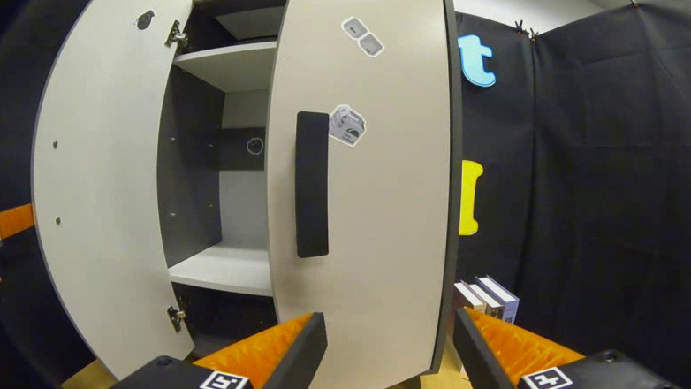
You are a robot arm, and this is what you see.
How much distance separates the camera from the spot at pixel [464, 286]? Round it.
approximately 66 centimeters
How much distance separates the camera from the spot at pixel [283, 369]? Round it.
approximately 9 centimeters
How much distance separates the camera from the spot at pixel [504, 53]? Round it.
approximately 94 centimeters
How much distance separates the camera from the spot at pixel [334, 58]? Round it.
approximately 27 centimeters
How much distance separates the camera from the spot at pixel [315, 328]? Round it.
approximately 13 centimeters
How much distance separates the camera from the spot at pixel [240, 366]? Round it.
approximately 9 centimeters
